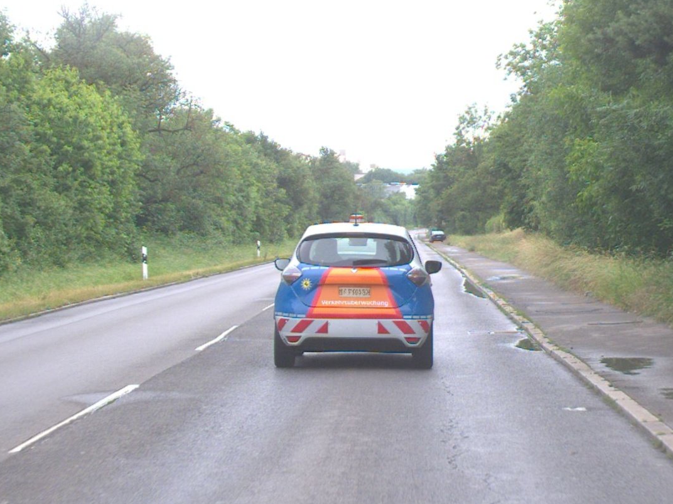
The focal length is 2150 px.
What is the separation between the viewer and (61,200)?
64.7 meters

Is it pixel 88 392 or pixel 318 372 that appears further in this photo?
pixel 318 372

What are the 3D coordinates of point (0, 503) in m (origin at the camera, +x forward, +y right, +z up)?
(11.96, -1.85, -1.38)

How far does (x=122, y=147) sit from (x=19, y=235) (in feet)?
52.4

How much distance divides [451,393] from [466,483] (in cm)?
677

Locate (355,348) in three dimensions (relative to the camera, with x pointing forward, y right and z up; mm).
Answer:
(21758, 193, -971)

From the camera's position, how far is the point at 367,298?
2184 centimetres

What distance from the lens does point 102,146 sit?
7326 cm

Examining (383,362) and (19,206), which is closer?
(383,362)

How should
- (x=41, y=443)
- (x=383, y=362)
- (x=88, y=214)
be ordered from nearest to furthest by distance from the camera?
(x=41, y=443) < (x=383, y=362) < (x=88, y=214)

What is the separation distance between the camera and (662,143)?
3243 centimetres

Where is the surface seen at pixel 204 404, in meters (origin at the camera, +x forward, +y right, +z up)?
(18.36, -1.12, -1.28)

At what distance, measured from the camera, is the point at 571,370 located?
74.6 ft

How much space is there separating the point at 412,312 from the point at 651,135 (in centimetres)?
1098

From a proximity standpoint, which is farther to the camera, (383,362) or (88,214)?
(88,214)

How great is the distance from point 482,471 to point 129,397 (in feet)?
21.1

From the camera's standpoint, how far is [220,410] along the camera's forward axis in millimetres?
17725

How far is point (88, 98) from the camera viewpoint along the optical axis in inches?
2835

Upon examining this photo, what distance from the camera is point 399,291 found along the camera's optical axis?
71.7 ft

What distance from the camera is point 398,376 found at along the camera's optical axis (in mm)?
21775

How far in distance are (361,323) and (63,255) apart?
42.3 meters

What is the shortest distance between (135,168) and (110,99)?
9.22 feet

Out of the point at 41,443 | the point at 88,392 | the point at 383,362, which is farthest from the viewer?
the point at 383,362
